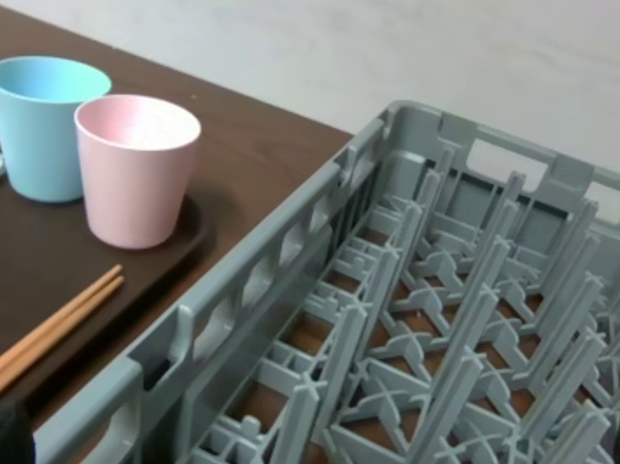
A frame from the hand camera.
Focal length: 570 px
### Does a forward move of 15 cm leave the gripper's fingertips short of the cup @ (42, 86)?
Yes.

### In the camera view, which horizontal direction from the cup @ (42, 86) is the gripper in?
Right.

